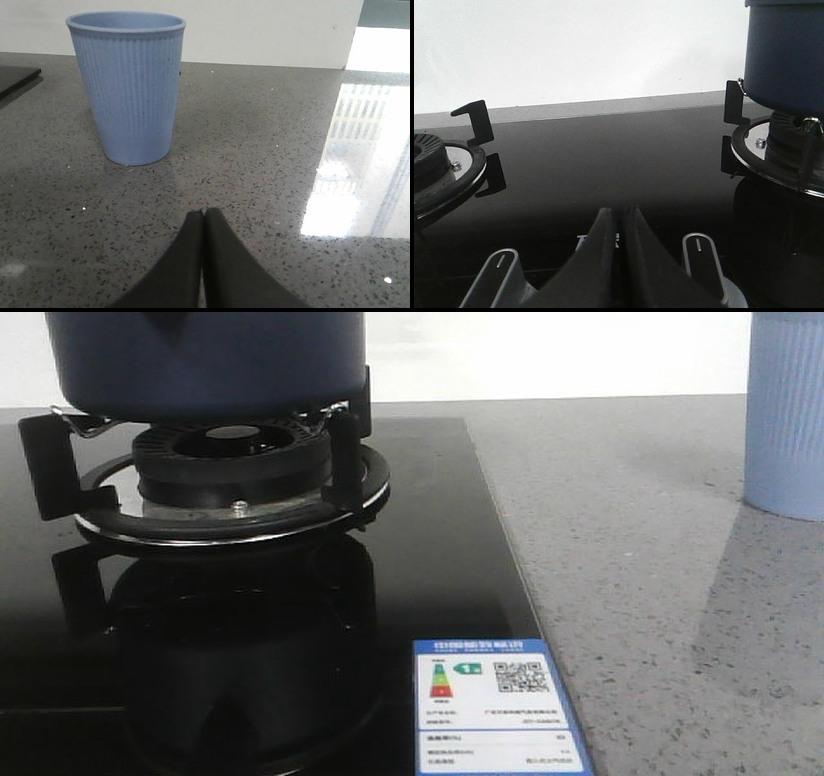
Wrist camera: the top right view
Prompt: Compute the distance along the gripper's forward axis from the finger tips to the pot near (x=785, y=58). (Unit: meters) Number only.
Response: 0.143

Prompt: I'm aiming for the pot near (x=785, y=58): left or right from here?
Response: right

